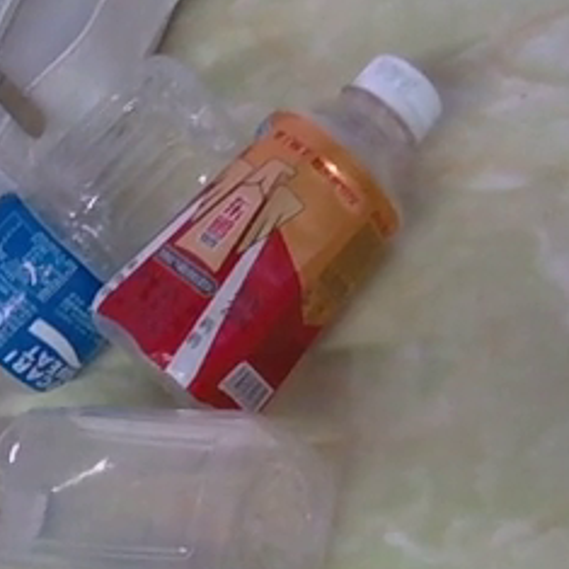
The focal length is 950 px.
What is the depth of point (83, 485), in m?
0.28
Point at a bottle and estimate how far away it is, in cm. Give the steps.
Pixel: (267, 255)
Opposite edges: (159, 374), (415, 70)
Apparent size = sqrt((415 - 159)^2 + (374 - 70)^2) = 397 px
Real size: about 13.1 cm
Distance from the camera = focal length * real size / apparent size = 950 * 13.1 / 397 = 31.3 cm
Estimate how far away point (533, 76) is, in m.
0.34
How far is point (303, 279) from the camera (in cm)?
29.4
